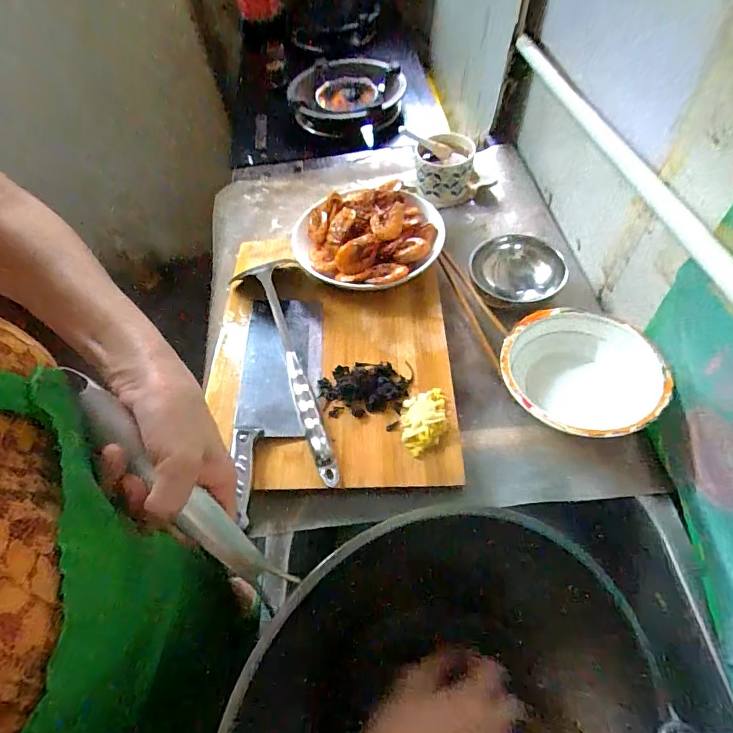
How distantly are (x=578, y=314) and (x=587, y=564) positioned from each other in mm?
262

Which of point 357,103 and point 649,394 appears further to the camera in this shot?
point 357,103

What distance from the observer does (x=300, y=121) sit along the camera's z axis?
90.6 cm

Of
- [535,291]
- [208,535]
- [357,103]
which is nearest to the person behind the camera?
[208,535]

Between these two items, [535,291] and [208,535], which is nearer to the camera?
[208,535]

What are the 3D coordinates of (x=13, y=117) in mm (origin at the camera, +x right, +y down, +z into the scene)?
(-573, -404, 691)

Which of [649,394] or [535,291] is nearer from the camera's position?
[649,394]

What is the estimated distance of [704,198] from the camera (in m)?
0.39

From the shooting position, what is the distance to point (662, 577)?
1.378 feet

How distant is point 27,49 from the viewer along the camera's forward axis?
0.62 meters

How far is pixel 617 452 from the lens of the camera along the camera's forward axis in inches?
17.89

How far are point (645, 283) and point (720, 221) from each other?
0.13 meters

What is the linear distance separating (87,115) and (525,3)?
720 mm

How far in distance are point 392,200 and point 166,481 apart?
0.48 meters

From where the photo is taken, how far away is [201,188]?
775mm

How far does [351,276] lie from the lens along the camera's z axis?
55.2 cm

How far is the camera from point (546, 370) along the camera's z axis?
20.28 inches

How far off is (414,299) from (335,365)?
0.442 ft

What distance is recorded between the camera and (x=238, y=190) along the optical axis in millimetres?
787

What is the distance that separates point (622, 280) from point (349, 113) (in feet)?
2.06

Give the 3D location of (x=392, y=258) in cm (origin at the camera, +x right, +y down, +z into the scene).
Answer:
(3.4, -13.8, 56.7)

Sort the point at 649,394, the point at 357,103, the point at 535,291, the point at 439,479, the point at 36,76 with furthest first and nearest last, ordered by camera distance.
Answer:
the point at 357,103 > the point at 36,76 > the point at 535,291 > the point at 649,394 > the point at 439,479

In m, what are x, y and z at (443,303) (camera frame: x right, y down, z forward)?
(0.097, -0.081, 0.567)
